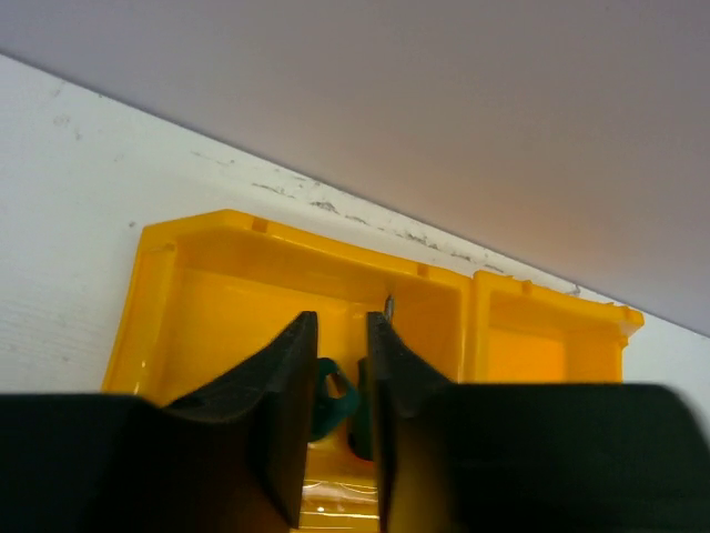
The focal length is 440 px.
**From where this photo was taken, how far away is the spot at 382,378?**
0.088 m

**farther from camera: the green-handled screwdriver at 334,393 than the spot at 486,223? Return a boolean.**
false

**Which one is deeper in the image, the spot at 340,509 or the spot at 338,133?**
the spot at 338,133

